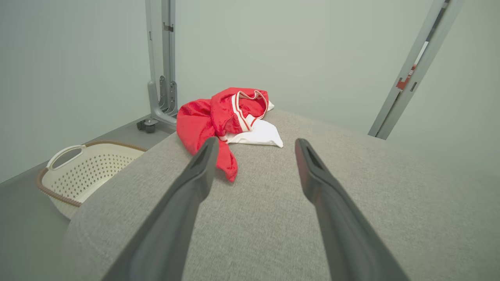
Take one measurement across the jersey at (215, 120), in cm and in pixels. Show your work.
Real span ≈ 13.1 cm
Opposite edges: (183, 105), (241, 133)
Span in the image = √((241 - 183)² + (133 - 105)²) = 64 px
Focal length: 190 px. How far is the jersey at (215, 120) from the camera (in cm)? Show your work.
Distance from the camera = focal length · real span / span in the image = 190 · 13.1 / 64 = 38.9 cm
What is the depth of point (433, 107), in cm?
67.8
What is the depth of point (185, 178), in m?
0.078
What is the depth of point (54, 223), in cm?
50.3
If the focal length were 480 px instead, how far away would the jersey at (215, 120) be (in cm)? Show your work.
Distance from the camera = focal length · real span / span in the image = 480 · 13.1 / 64 = 98.2 cm
